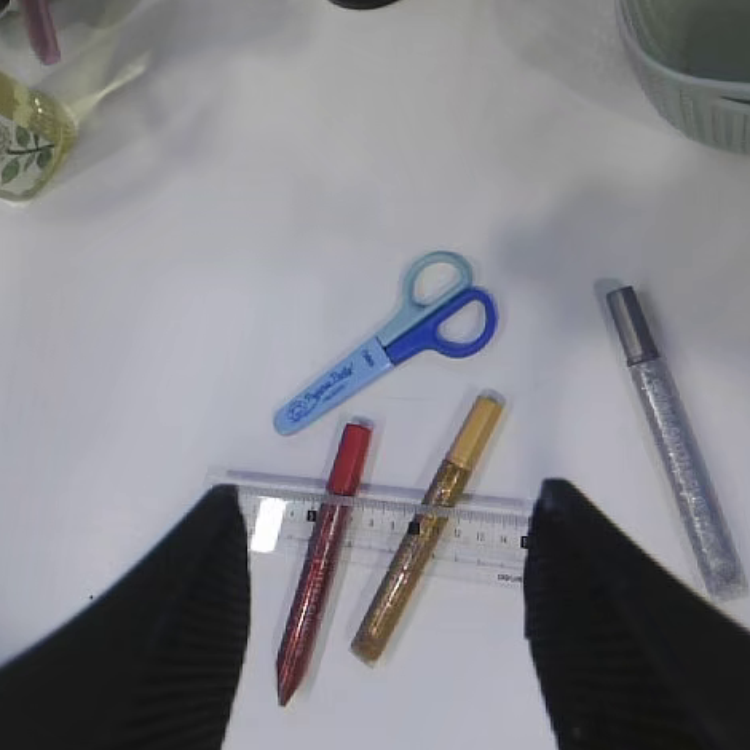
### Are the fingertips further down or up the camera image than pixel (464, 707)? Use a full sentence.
In the camera image, the fingertips appear further up.

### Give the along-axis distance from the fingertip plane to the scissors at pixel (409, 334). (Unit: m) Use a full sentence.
Ignoring sideways offset, the scissors at pixel (409, 334) is ahead of the fingertips along the gripper's axis by 0.237 metres.

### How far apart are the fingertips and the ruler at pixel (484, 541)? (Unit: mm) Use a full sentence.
The ruler at pixel (484, 541) is located 229 millimetres from the end effector's fingertips.

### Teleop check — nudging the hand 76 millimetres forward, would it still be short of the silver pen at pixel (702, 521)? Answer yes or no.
yes

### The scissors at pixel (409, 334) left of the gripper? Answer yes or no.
no

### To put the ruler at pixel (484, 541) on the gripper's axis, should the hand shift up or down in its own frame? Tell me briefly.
Move the gripper down.

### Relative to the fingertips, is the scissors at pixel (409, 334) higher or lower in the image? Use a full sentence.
In the image, the scissors at pixel (409, 334) appears higher than the fingertips.

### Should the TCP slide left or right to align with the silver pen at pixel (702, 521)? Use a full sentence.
The silver pen at pixel (702, 521) lies to the gripper's right.

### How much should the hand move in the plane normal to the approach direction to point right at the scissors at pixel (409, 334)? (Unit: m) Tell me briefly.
You'd move 0.017 metres to the right and 0.077 metres down.

